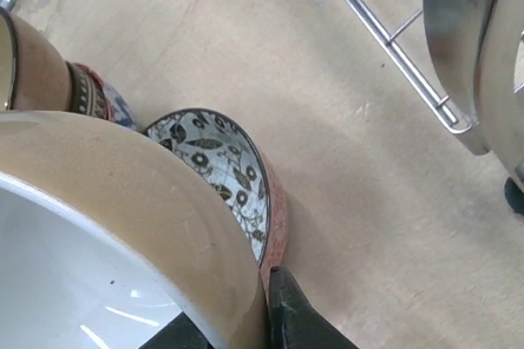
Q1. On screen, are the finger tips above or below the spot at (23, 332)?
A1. The finger tips appear above the spot at (23, 332) in the image.

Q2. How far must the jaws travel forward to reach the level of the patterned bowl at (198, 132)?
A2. Around 12.7 centimeters to go.

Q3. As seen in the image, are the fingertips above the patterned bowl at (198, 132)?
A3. No.

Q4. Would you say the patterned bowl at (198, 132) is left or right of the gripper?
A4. Going by the photo, left.

